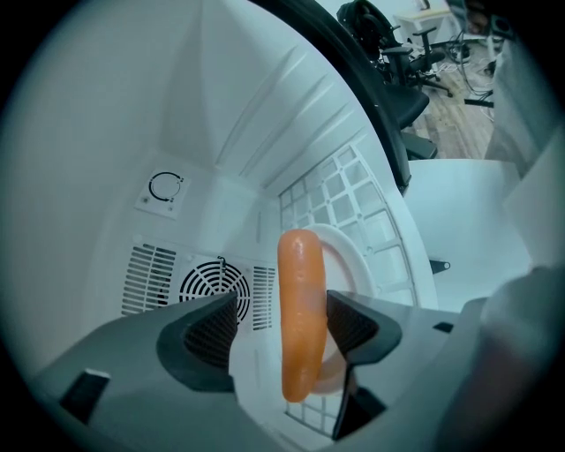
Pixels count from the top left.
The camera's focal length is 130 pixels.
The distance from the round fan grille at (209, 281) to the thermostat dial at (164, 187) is 129 mm.
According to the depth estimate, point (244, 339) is 126 mm from the camera.
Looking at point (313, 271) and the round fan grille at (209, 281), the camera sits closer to point (313, 271).
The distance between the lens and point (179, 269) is 116 mm.
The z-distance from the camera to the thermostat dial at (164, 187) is 131 mm.
